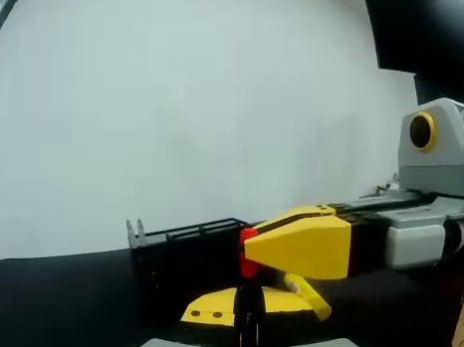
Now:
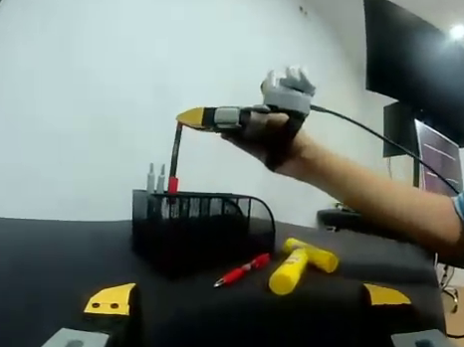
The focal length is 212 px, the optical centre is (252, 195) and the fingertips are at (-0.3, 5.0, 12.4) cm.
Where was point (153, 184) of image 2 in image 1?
[133, 240]
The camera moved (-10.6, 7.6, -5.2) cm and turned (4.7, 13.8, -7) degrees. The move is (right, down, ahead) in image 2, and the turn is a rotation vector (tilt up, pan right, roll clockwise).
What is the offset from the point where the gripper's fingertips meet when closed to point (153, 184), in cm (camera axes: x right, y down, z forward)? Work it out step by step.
In image 1: (133, 240)
Lens distortion: too large to triangulate
Depth ≈ 27.1 cm
Right of the camera ≈ -13.7 cm
Down from the camera ≈ -1.5 cm
Offset = (right, down, depth) − fingertips = (-13.7, -1.5, 27.1) − (-0.3, 5.0, 12.4) = (-13.4, -6.5, 14.7) cm
Is that point where the fingertips would close? no
